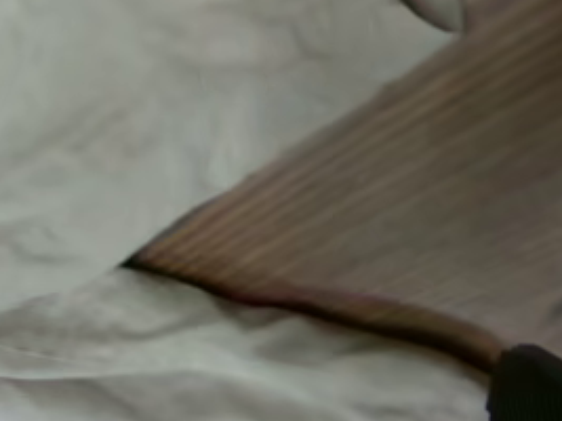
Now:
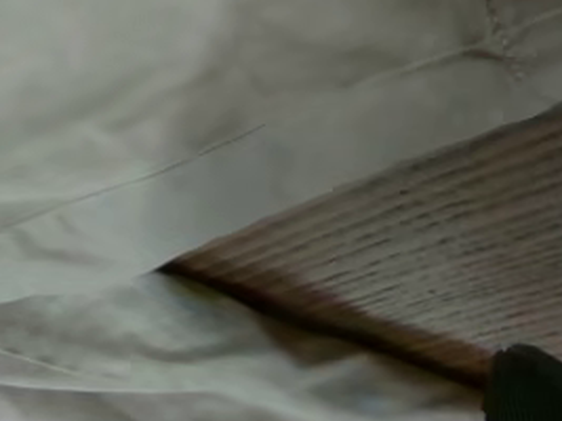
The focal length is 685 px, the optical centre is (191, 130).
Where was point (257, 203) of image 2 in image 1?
[193, 200]
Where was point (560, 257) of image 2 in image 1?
[429, 213]
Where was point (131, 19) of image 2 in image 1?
[79, 67]
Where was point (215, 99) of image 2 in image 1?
[148, 121]
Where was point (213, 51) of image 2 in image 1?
[141, 83]
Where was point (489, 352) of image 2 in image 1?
[396, 305]
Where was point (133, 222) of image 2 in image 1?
[104, 229]
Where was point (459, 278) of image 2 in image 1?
[357, 242]
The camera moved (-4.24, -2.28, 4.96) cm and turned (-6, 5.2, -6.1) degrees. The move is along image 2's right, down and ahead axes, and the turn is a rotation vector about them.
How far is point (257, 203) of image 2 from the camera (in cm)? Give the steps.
In image 1: (193, 200)
Lens distortion: small
Without the rotation = (193, 200) rotated by (6, -5.2, 6.1) degrees = (127, 125)
Disparity in x = 127 − 257 = -130 px
Pixels from centre = 127 − 191 = -64 px
Depth = (focal length × move right − pixels from centre × move ahead) / disparity = (685 × (-4.24) − (-64) × 4.96) / (-130) = (-2904.4 − (-317.44)) / (-130) = -2586.96 / (-130) = 19.9 cm
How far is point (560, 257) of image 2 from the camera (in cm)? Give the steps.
In image 1: (429, 213)
Lens distortion: small
Without the rotation = (429, 213) rotated by (6, -5.2, 6.1) degrees = (354, 160)
Disparity in x = 354 − 560 = -206 px
Pixels from centre = 354 − 191 = 163 px
Depth = (focal length × move right − pixels from centre × move ahead) / disparity = (685 × (-4.24) − 163 × 4.96) / (-206) = (-2904.4 − 808.48) / (-206) = -3712.88 / (-206) = 18.0 cm
